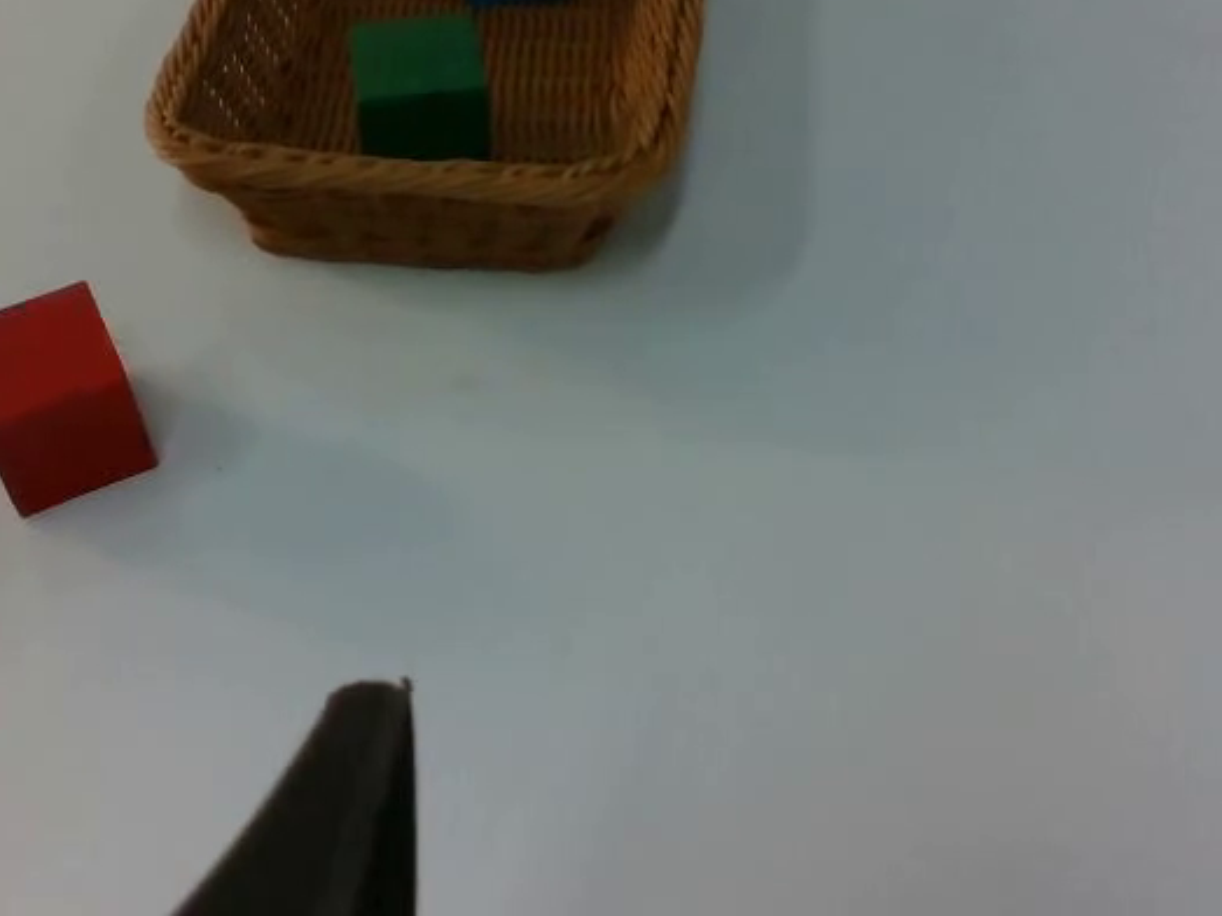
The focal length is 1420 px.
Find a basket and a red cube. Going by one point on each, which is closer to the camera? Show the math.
Basket: pixel (431, 220), depth ≈ 51.5 cm
Red cube: pixel (50, 393), depth ≈ 45.6 cm
Compare the depths: 45.6 < 51.5
Answer: red cube
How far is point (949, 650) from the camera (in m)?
0.431
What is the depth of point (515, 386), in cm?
50.8
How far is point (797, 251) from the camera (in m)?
0.545
